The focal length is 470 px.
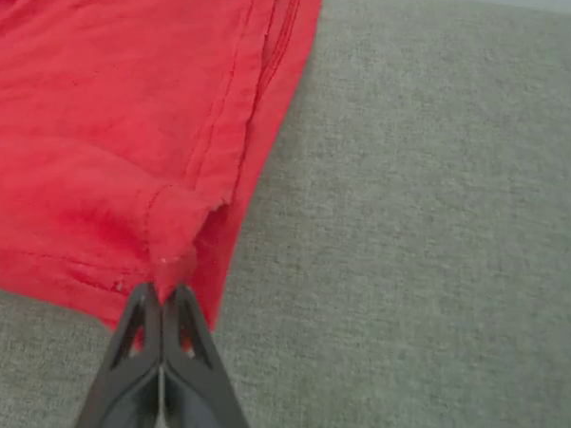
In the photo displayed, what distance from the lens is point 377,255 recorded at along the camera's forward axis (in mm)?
198

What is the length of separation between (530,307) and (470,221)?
3.9 centimetres

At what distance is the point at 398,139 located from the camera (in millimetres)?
236

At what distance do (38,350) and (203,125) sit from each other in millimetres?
106

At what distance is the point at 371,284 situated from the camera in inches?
7.48

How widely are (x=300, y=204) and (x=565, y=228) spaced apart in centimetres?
11.2

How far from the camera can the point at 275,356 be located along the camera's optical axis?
0.166 metres

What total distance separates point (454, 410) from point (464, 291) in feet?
0.149

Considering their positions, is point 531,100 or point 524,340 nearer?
point 524,340

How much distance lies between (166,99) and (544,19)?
0.857 ft

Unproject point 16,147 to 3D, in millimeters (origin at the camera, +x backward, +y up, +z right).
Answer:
(-157, 25, -98)

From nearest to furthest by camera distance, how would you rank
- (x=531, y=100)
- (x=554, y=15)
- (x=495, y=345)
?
(x=495, y=345) → (x=531, y=100) → (x=554, y=15)

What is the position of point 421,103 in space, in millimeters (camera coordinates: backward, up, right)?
(-255, 53, 63)

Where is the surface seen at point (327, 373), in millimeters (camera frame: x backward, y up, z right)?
(-168, -55, 14)

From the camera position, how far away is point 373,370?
17.3 cm

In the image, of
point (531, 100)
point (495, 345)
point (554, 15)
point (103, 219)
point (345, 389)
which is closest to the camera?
point (103, 219)

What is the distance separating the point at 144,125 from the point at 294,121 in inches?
3.05

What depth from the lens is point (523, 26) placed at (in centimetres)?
32.3

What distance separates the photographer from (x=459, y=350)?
184 millimetres

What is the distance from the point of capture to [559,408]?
0.182 meters

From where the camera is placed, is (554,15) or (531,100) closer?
(531,100)

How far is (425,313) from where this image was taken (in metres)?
0.189

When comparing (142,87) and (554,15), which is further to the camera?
(554,15)
